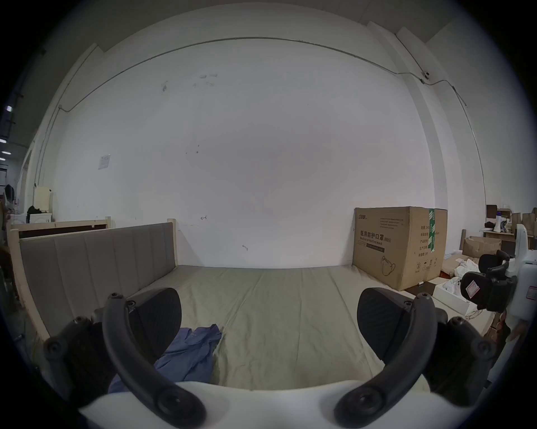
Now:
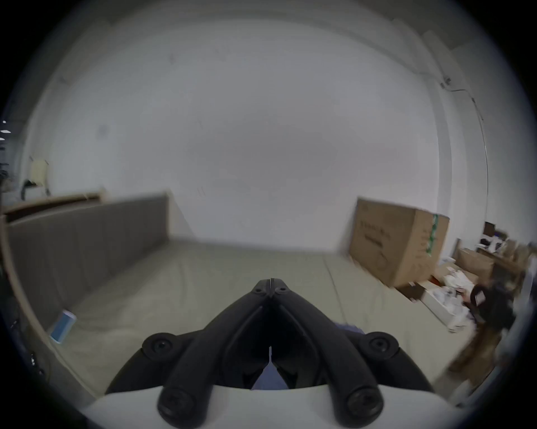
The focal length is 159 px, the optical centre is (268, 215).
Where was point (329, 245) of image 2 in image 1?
[334, 260]
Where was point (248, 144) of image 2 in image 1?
[245, 171]
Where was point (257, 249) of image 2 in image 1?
[262, 270]
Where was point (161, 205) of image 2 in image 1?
[167, 230]
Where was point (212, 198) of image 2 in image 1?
[216, 224]
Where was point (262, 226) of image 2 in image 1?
[266, 247]
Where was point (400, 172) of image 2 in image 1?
[393, 177]
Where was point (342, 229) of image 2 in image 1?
[343, 241]
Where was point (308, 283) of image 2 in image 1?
[313, 295]
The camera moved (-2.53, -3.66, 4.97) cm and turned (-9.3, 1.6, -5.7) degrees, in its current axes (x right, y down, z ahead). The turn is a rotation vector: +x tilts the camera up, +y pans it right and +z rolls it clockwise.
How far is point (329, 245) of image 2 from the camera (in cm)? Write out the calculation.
Match in image 1: (334, 260)
Lens distortion: too large to triangulate
Estimated depth ≈ 127.4 cm
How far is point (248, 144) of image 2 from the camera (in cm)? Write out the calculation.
Match in image 1: (245, 171)
Lens distortion: small
With the camera's turn undone = (245, 171) rotated by (9.3, -1.6, 5.7) degrees = (245, 139)
Parallax in y = 139 - 144 = -5 px, too small to triangulate
Estimated depth ≈ 109.2 cm
